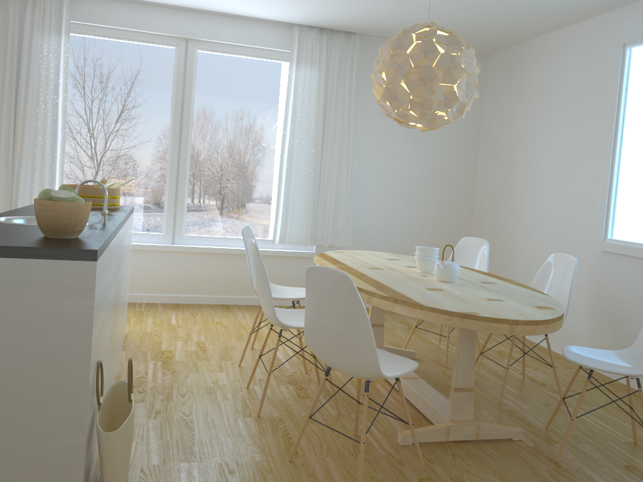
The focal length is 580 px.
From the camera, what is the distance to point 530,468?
2.74m

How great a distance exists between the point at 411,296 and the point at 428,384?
47.7 inches

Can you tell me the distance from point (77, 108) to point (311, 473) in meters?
4.00

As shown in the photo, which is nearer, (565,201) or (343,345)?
(343,345)

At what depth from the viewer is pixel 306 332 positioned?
8.41 ft

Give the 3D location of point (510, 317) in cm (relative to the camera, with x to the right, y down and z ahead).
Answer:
(80, 33, 249)

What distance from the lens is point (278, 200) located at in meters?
5.55

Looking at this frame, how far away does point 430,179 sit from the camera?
5.98 meters

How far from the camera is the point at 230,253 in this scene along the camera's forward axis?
547 cm

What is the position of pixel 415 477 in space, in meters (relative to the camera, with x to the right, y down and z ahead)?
(0.40, 1.02, 2.56)

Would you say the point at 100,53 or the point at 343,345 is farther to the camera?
the point at 100,53

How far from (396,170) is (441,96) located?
8.90 feet

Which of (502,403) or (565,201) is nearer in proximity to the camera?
(502,403)

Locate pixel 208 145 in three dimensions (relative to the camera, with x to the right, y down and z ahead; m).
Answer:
(-1.07, -0.90, 5.44)

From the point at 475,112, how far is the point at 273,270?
267 centimetres

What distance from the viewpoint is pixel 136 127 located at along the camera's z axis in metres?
5.25

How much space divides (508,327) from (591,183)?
252cm

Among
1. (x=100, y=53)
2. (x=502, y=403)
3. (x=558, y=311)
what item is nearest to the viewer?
(x=558, y=311)

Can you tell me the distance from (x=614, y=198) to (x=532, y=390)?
5.09ft

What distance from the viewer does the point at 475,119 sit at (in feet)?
19.8

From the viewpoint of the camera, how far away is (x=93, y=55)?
5.08m

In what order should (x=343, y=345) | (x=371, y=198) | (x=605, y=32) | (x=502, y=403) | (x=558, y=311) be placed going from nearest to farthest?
(x=343, y=345) → (x=558, y=311) → (x=502, y=403) → (x=605, y=32) → (x=371, y=198)

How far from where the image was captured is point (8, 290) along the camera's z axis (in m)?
1.91
